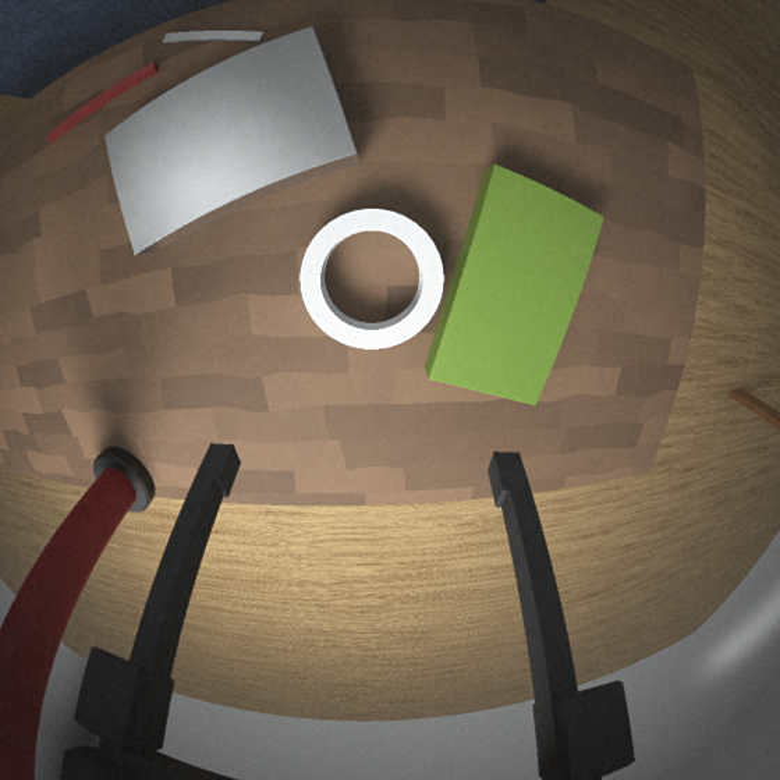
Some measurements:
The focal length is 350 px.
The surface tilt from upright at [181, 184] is 90 deg.
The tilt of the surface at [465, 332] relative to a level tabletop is 0 deg.
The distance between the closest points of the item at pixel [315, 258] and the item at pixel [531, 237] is 0.9 cm.
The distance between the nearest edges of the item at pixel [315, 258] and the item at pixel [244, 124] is 3.9 cm.
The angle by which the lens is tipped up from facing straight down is 24 deg.
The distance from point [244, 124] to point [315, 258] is 11.8 cm.
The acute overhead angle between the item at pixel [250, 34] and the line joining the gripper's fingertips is 18 deg.
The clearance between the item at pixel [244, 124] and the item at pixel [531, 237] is 9.5 cm.
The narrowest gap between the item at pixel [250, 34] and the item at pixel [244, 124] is 2.7 cm.
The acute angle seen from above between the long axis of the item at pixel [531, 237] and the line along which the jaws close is 76 deg.
